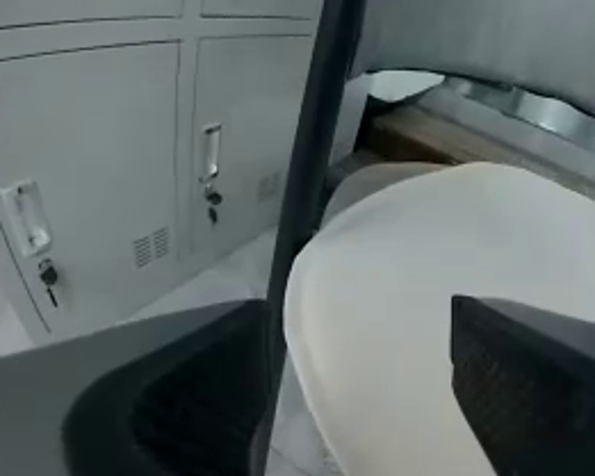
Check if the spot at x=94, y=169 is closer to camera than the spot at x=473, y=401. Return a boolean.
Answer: False
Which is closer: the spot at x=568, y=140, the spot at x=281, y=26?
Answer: The spot at x=281, y=26.
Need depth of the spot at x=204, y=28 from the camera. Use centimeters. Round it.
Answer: 42 centimetres.
